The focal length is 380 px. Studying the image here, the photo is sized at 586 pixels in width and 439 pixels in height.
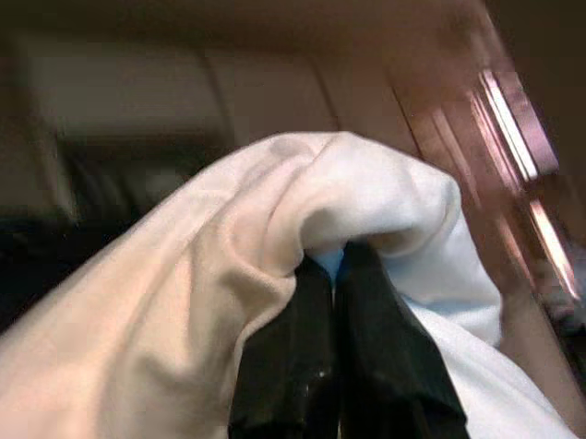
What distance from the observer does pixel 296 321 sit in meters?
0.07

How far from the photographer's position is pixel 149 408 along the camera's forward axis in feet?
0.25

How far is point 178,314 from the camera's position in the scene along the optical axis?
0.254ft

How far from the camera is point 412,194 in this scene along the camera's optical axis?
0.283 feet

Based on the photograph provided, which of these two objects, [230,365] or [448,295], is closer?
[230,365]

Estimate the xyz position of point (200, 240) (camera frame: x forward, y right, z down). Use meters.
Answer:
(0.077, -0.019, 0.004)

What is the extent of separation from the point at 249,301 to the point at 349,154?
0.126 feet

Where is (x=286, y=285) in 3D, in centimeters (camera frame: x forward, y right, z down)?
(7.1, -0.1, 1.2)

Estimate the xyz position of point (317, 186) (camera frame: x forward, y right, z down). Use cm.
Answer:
(7.2, 0.5, -0.6)

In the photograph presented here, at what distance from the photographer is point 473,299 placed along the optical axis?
117mm

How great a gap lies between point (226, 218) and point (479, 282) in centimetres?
8.3

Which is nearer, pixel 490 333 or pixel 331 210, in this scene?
pixel 331 210

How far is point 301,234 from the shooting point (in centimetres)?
7.2

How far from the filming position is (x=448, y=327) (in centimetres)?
10.7

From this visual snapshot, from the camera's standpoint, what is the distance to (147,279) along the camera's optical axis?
103 mm

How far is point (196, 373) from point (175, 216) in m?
0.06

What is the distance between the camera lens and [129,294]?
0.10 meters

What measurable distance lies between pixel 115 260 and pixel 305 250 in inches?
2.37

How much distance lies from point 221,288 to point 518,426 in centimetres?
8.7
